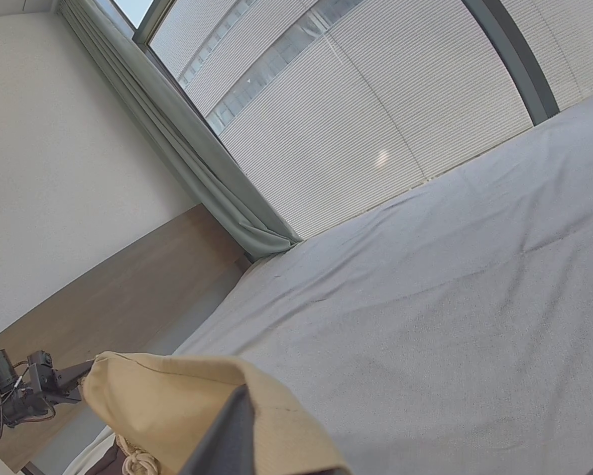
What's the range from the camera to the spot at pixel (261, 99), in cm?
119.7

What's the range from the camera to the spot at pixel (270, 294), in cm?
89.7

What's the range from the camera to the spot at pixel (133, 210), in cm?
111.1

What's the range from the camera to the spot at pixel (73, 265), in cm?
80.9

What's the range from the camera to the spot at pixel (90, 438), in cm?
56.7

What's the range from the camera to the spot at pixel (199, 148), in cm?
121.6

